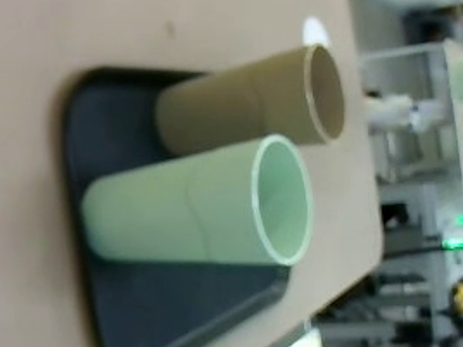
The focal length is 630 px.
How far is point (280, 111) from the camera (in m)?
0.498
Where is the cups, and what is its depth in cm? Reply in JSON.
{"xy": [194, 211], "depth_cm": 40.7}
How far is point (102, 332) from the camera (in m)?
0.467
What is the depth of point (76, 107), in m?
0.476
